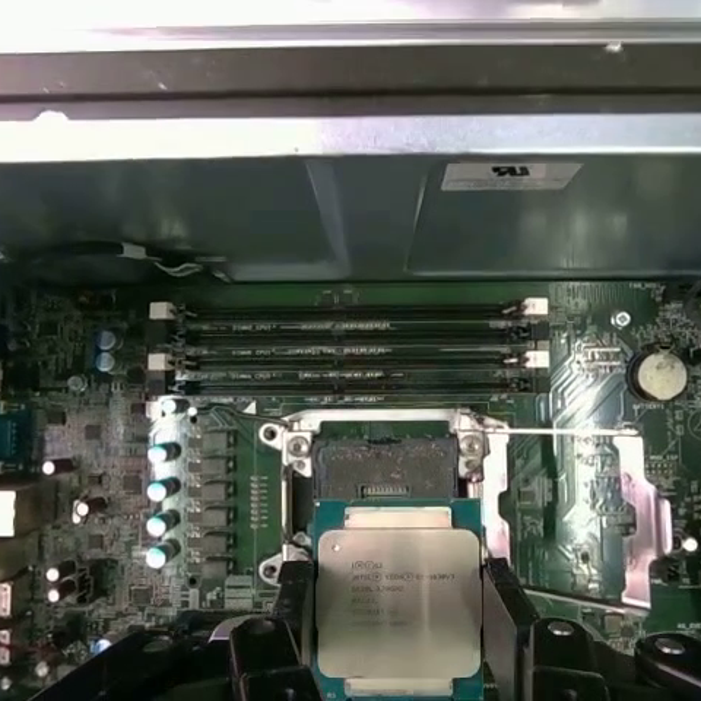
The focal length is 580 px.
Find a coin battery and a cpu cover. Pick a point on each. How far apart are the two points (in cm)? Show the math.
Coin battery: pixel (659, 374), depth ≈ 23.4 cm
Cpu cover: pixel (646, 514), depth ≈ 18.9 cm
Offset across the image ≈ 5.2 cm
Depth offset = 23.4 - 18.9 = 4.5 cm
Distance = √(offset across the image² + depth offset²) = √(5.2² + 4.5²) = 6.9 cm
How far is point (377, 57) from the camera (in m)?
0.095
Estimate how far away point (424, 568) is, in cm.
15.1
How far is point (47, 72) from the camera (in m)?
0.095
